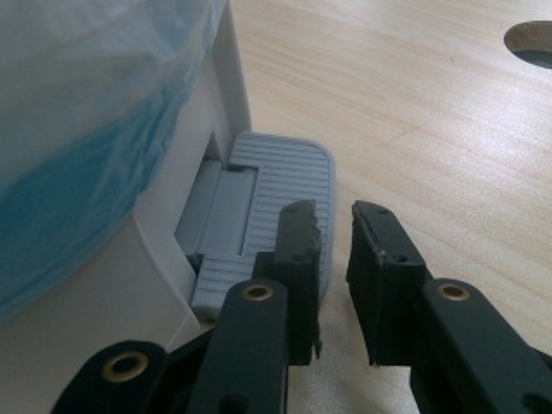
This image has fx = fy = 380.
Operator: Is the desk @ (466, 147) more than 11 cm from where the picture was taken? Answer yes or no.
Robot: yes
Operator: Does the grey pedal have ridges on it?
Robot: Yes, it does.
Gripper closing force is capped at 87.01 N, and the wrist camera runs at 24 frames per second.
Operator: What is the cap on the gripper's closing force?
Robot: The gripper's closing force is capped at 87.01 N.
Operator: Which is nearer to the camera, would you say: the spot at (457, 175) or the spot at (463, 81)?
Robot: the spot at (457, 175)
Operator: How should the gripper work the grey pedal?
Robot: Press it straight down, gently.
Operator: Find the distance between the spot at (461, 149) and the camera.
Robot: 18.2 cm
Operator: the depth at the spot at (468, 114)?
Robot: 19.6 cm
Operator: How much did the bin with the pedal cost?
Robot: Can't tell from the photo.
